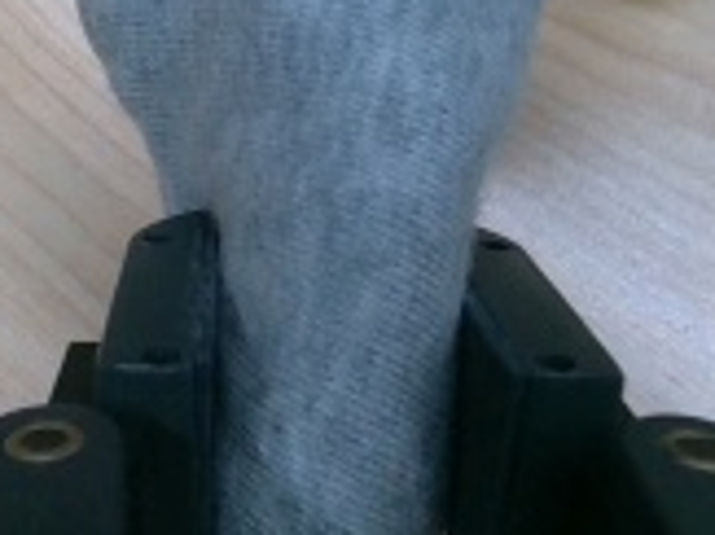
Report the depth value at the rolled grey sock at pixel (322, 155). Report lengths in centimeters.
Close to 8.3 centimeters.
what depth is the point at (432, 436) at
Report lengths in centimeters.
8.9 centimeters or so.
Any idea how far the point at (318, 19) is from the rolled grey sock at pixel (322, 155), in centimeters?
About 1.2 centimeters apart.
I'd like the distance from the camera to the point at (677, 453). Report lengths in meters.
Approximately 0.075 meters.
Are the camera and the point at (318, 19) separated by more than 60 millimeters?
Yep
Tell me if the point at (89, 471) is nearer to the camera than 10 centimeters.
Yep
